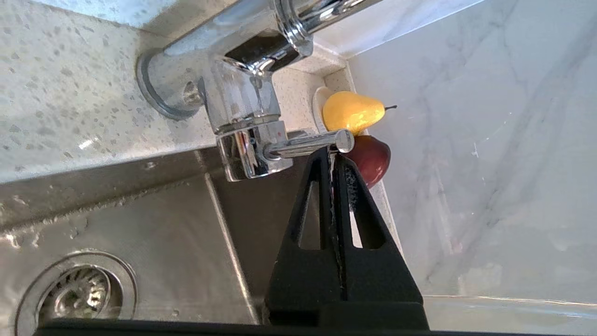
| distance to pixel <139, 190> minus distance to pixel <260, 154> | 22.4 cm |
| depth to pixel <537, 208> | 46.6 cm |
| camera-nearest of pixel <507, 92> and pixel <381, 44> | Pixel <507, 92> |
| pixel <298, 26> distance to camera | 18.9 cm |
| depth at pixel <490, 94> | 47.7 cm |
